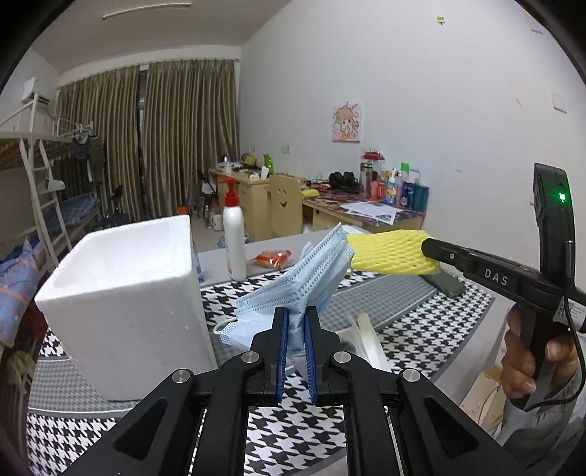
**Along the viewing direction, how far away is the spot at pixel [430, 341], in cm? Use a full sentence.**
The range from the camera to the spot at pixel [430, 341] is 29.4 cm.

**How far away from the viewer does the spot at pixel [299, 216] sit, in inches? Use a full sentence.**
The range from the camera to the spot at pixel [299, 216] is 48.4 in.

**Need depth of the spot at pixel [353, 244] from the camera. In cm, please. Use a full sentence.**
The range from the camera to the spot at pixel [353, 244] is 23.6 cm.

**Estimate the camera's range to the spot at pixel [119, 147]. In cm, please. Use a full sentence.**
The camera sees the spot at pixel [119, 147] at a depth of 239.4 cm.

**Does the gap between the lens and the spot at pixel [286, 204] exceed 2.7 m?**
no

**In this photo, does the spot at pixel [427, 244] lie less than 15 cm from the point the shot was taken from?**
no

